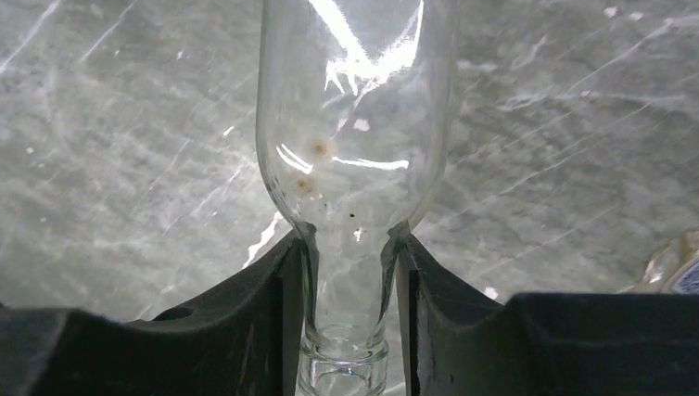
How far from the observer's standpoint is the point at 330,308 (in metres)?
0.161

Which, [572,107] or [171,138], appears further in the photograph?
[171,138]

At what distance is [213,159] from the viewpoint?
22.8 centimetres

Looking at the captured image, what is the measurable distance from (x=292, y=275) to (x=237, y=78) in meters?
0.140

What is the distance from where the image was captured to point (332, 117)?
144 millimetres

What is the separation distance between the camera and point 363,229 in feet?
0.506

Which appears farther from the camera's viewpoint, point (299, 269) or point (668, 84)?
point (668, 84)

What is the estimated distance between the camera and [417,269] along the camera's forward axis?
0.332ft

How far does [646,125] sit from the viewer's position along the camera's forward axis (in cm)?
17.5

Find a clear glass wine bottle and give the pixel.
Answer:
[355,109]

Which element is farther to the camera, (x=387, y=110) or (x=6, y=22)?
(x=6, y=22)

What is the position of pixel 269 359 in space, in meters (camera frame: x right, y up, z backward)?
(-0.017, -0.035, -0.089)

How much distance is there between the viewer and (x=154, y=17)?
215 mm

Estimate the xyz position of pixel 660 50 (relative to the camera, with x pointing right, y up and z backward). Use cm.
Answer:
(13.7, 6.5, -16.7)

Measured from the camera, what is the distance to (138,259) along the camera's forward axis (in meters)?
0.258

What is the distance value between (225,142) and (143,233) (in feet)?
0.271

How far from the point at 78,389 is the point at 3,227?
31.3 centimetres

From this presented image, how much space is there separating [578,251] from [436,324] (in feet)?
0.549
